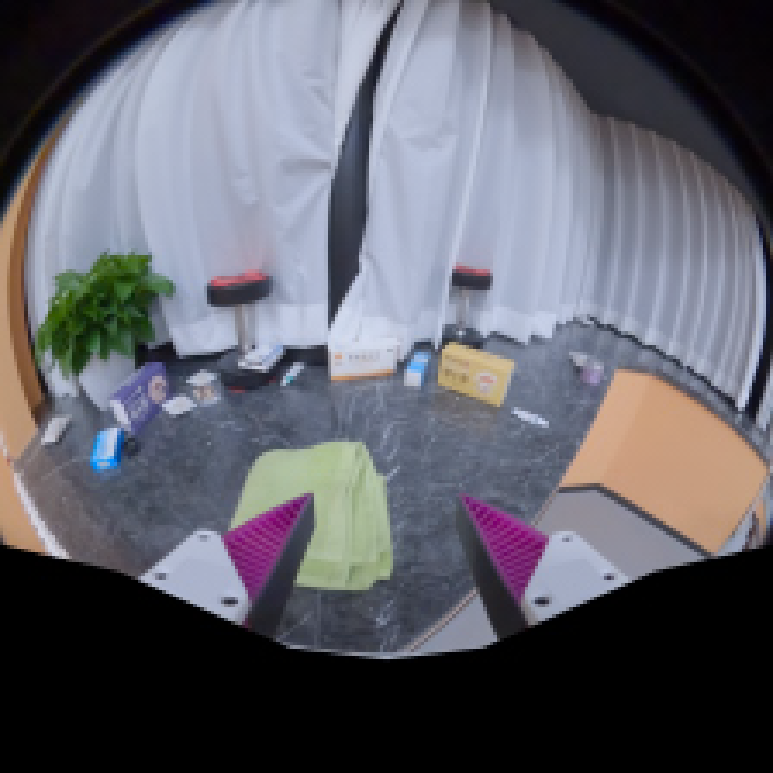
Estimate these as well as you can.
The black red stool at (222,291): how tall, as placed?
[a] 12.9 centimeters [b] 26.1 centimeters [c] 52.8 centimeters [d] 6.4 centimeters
[b] 26.1 centimeters
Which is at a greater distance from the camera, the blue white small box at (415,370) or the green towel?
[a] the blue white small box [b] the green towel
[a] the blue white small box
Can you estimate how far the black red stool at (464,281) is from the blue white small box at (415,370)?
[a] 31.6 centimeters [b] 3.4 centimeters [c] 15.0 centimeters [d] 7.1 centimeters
[a] 31.6 centimeters
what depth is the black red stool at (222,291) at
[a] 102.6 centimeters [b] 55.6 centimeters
[b] 55.6 centimeters
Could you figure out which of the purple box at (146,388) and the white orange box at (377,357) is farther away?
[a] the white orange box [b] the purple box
[a] the white orange box
